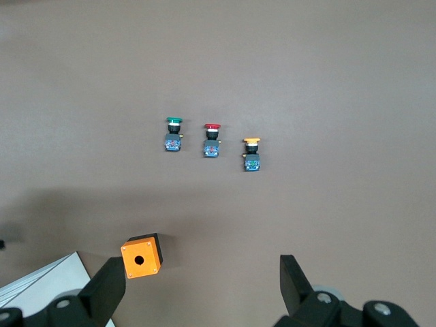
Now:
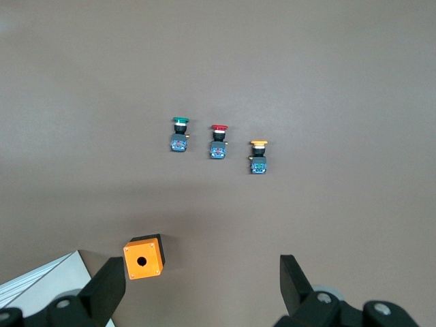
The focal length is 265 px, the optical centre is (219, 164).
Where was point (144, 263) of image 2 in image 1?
[141, 262]
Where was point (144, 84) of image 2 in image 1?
[137, 86]
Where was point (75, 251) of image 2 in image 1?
[74, 252]
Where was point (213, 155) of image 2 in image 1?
[207, 154]
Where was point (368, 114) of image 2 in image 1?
[359, 109]
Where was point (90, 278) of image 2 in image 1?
[90, 278]
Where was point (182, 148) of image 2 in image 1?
[177, 148]
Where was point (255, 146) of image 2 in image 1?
[248, 144]
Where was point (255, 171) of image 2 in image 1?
[248, 168]
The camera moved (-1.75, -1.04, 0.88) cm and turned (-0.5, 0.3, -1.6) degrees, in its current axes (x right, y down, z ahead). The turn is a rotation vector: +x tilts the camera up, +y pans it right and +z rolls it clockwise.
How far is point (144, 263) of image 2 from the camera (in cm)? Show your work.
Same point in image 1: (141, 262)
Lens distortion: small
Without the rotation = (141, 262) rotated by (0.5, -0.3, 1.6) degrees = (137, 257)
Disparity in x = 137 - 144 = -7 px, too small to triangulate
Estimated depth ≈ 60.4 cm
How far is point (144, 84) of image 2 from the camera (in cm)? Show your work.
Same point in image 1: (137, 86)
Lens distortion: small
Without the rotation = (137, 86) rotated by (0.5, -0.3, 1.6) degrees = (138, 81)
Disparity in x = 138 - 144 = -6 px, too small to triangulate
Estimated depth ≈ 62.3 cm
